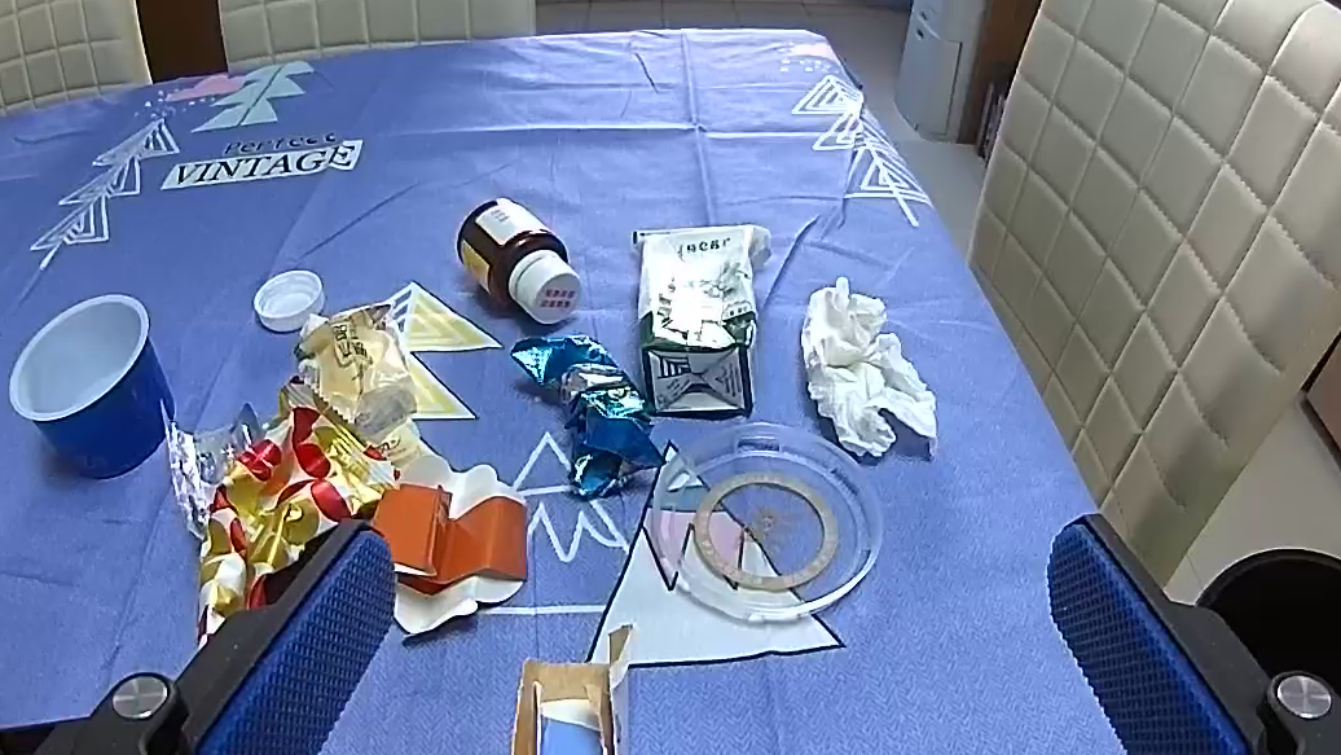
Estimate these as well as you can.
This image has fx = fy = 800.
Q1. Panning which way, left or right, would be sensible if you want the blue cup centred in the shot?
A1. Left

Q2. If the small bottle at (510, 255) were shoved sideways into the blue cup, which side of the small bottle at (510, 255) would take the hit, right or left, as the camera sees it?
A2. Left

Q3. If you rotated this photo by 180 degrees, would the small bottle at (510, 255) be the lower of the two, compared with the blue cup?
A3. Yes

